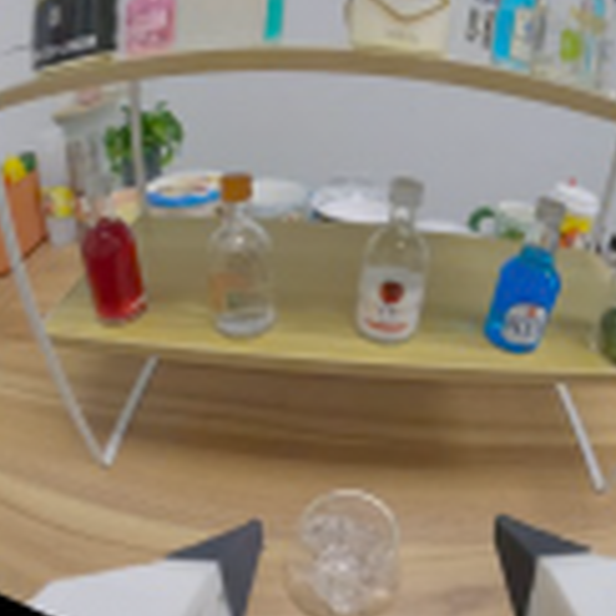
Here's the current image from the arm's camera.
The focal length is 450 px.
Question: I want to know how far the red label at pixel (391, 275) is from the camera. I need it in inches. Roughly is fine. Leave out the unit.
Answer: 10

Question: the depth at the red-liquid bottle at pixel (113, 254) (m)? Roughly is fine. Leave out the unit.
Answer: 0.26

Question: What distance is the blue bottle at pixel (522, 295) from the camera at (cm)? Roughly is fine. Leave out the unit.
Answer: 24

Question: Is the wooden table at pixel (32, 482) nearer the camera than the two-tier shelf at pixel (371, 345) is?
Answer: no

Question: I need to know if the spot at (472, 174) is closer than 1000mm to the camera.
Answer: no

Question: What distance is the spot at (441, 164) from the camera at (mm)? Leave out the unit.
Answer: 1945

